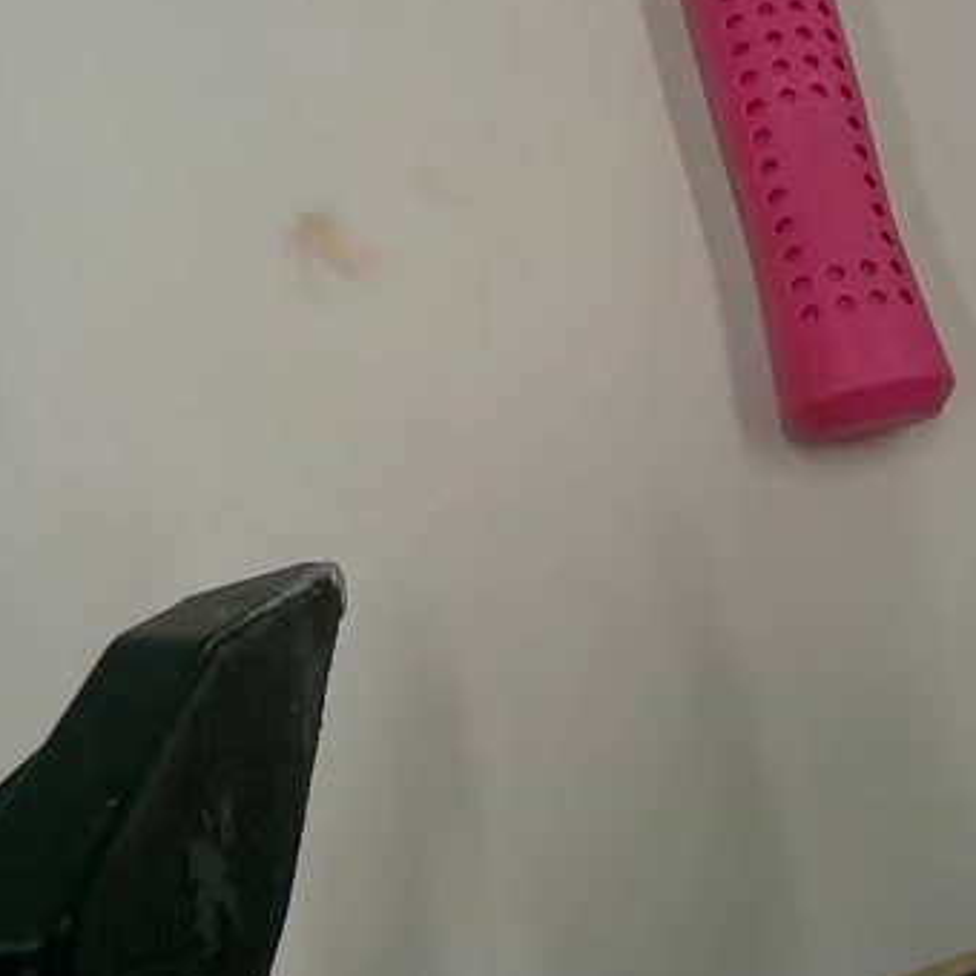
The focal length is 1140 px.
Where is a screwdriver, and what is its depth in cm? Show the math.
Pixel: (854, 343)
Edges: (719, 130), (861, 96)
Size in pixels = √((861 - 719)² + (130 - 96)²) = 146 px
Real size ≈ 2.1 cm
Distance = focal length × real size / size in pixels = 1140 × 2.1 / 146 = 16.4 cm
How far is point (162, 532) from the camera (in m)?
0.145
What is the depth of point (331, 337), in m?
0.156
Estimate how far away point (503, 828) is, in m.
0.141
